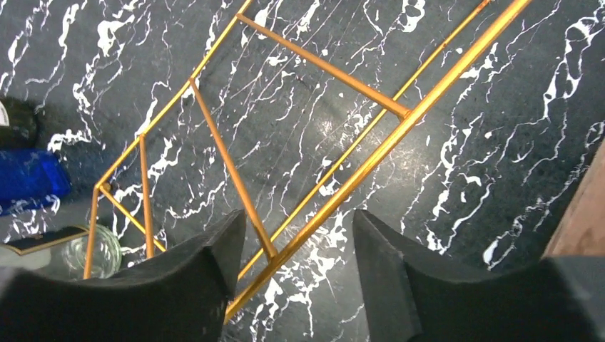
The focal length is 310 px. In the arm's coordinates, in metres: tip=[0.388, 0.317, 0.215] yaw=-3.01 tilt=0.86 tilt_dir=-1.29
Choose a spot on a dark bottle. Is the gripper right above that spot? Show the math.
Dark bottle: pixel (18, 112)
Going straight down, the gripper lands at: (321, 185)
Error right in the image ~ -0.356 m
Error up in the image ~ 0.085 m
Image right, in the arm's axes = (cos(yaw), sin(yaw)) = (cos(-3.01), sin(-3.01)) = (-0.991, -0.131)
Image up, in the arm's axes = (-sin(yaw), cos(yaw)) = (0.131, -0.991)
Move = error right * image right + error up * image up = -0.356 * (-0.991, -0.131) + 0.085 * (0.131, -0.991) = (0.364, -0.038) m
Target = tip + move = (0.388, 0.317) + (0.364, -0.038) = (0.752, 0.279) m
Distance to move = sqrt(0.364**2 + (-0.038)**2) = 0.366 m
Lined up (within 0.02 m)? 0.366 >= 0.02, so no
